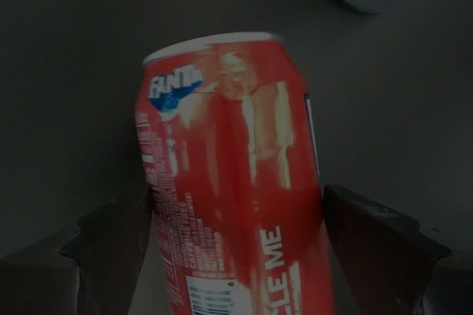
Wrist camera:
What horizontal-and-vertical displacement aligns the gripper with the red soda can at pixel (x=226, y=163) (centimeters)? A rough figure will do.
1 centimeter to the left, 2 centimeters up
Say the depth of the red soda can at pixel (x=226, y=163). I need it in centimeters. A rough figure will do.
approx. 9 centimeters
